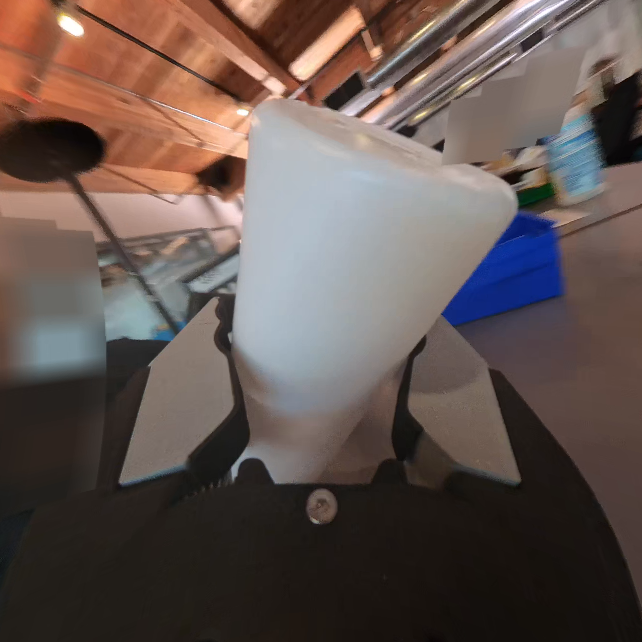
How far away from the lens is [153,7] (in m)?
2.285

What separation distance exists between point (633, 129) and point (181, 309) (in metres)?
4.875

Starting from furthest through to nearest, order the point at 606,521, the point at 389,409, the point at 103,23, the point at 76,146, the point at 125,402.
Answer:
the point at 103,23
the point at 76,146
the point at 389,409
the point at 125,402
the point at 606,521

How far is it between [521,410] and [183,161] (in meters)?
5.842

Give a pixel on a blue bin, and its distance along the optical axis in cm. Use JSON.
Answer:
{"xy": [514, 271], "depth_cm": 37.1}

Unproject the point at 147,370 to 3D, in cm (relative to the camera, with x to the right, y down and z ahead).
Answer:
(-5.4, 1.6, 8.4)

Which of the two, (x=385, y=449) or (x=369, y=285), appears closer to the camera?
(x=369, y=285)

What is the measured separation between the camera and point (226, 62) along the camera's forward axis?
126.44 inches

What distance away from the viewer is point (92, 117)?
258.6 cm

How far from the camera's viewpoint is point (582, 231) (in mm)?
524

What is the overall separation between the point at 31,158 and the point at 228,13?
9.417 feet

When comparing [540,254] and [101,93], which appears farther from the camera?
[101,93]

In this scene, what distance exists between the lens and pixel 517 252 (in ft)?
1.177

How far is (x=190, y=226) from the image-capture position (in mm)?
4819

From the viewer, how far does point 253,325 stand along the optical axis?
9.0 cm

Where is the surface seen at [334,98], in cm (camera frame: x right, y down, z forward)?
(19.1, -321.5, 389.7)

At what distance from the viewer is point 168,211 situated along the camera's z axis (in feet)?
14.804

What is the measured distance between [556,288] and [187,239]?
542.0 cm
